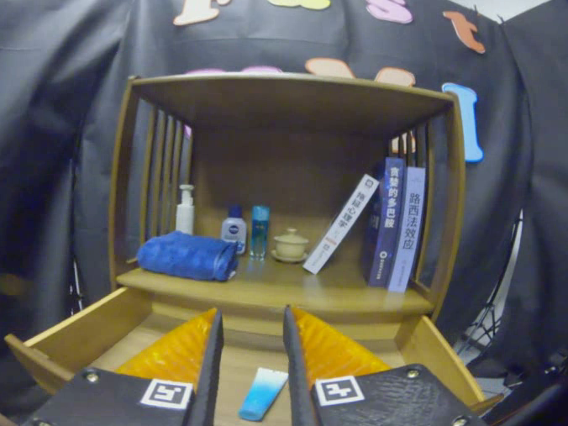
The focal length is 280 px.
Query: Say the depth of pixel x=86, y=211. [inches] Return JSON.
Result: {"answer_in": 26.1}
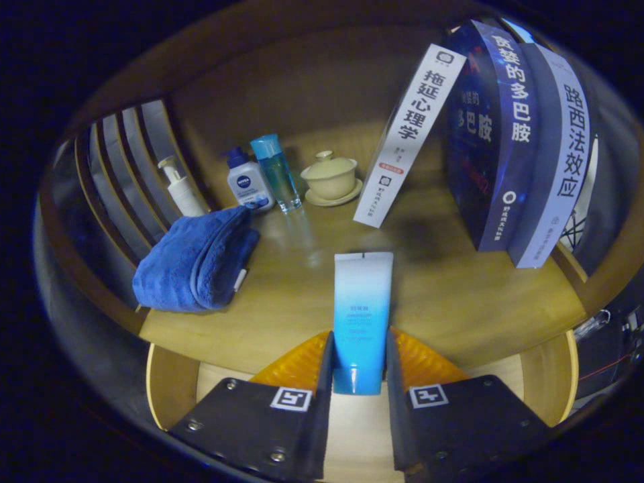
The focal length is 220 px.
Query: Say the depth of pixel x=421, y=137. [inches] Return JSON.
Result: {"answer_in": 6.3}
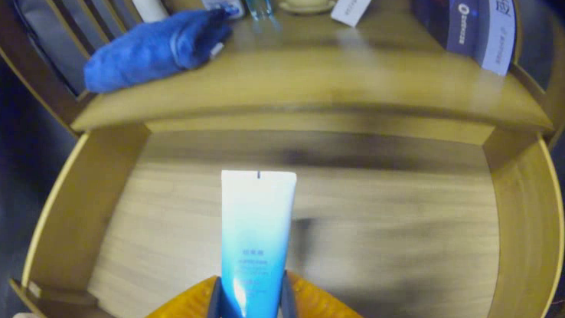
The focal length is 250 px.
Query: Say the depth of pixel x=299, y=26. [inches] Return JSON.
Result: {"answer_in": 11.7}
